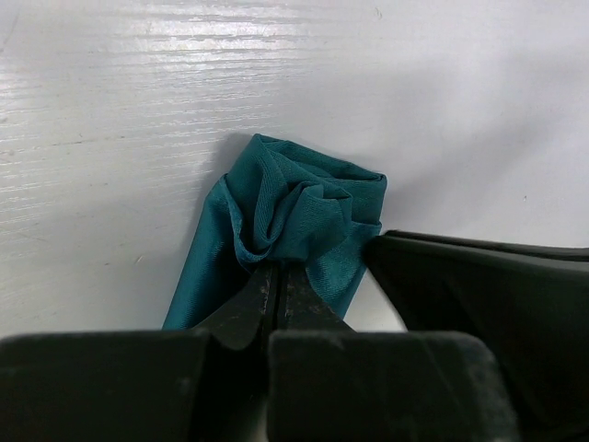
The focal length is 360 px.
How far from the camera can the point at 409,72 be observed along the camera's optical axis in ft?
0.525

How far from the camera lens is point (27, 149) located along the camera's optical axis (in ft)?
0.334

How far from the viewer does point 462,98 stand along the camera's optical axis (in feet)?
0.600

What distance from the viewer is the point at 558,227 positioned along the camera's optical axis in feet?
0.956

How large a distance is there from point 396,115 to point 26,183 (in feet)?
0.473

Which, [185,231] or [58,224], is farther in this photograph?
[185,231]

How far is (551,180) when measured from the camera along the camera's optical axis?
0.259 m

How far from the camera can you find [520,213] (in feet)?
0.829

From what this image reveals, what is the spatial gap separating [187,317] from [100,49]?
9.2 centimetres

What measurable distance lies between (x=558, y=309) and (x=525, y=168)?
0.552 feet

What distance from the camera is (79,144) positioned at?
0.108 metres

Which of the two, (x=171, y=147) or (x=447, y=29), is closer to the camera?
(x=171, y=147)

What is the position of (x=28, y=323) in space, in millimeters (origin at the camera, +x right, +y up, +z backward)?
(-89, -32, -119)

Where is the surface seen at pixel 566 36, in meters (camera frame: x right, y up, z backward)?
(0.157, 0.110, -0.207)

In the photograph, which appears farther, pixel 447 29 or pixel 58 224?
pixel 447 29

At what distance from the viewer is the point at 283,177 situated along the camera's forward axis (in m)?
0.127

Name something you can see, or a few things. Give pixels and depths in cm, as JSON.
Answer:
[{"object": "napkin", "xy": [294, 203], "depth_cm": 12.8}]

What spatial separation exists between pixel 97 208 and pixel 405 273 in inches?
4.32
